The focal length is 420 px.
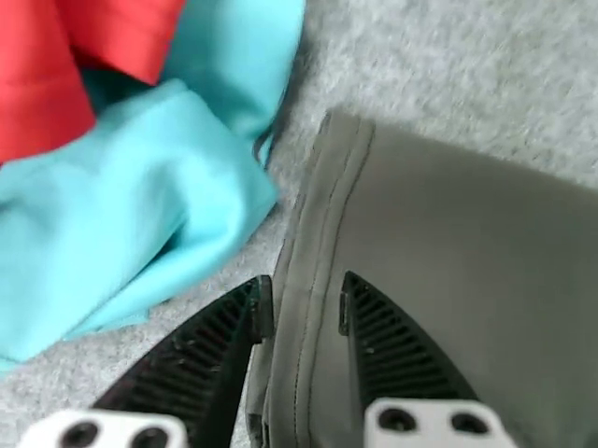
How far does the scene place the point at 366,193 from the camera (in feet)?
0.517

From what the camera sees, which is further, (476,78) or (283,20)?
(476,78)

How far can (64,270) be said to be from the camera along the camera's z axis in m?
0.124

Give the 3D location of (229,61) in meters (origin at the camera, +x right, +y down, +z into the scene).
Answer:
(-0.018, -0.049, 0.131)

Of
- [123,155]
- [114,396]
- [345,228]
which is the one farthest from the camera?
[345,228]

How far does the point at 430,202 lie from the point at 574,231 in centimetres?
5.8

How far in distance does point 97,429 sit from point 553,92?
19.0 centimetres

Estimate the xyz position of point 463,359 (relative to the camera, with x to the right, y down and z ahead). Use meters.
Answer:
(0.065, 0.052, 0.158)

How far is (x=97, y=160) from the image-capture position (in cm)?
11.3

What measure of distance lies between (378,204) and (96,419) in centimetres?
11.5

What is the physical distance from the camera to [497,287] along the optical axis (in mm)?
161

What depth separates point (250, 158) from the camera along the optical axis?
0.437 ft

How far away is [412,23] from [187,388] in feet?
0.484

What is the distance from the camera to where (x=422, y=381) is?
0.278 feet

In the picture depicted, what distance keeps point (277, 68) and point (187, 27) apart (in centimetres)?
3.0

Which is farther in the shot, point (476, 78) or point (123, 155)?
point (476, 78)

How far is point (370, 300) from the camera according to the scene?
0.114 metres

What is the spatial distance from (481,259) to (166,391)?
0.412 ft

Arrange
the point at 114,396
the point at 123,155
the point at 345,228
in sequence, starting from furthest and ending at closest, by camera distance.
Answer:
the point at 345,228
the point at 123,155
the point at 114,396

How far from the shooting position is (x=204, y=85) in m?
0.133

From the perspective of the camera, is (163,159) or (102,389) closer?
(163,159)

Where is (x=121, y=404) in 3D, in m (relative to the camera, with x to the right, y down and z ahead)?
(-0.031, 0.035, 0.079)

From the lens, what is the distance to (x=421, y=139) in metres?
0.163
